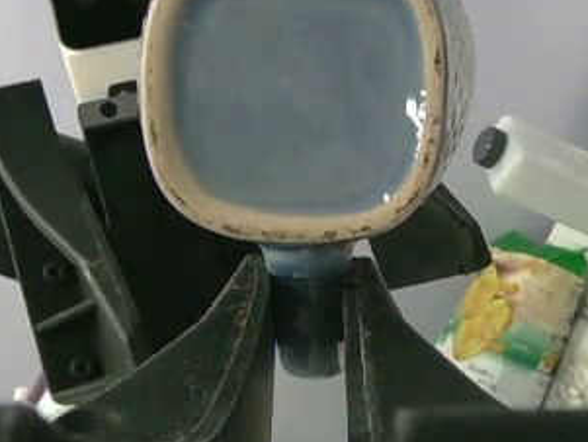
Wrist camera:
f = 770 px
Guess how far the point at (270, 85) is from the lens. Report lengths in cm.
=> About 10.3 cm
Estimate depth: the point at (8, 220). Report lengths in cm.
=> About 24.2 cm
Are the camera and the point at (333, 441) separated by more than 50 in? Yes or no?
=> No
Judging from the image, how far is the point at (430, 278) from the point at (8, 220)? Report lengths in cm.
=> About 13.1 cm
